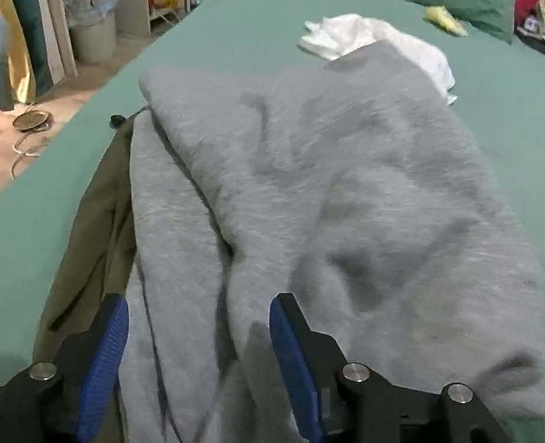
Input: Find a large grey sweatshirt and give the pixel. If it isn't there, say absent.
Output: (x=328, y=198)
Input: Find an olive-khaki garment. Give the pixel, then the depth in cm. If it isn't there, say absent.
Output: (x=91, y=245), 21.4 centimeters
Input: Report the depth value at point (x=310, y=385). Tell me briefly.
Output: Point (x=310, y=385) appears at a camera distance of 7.5 centimeters.
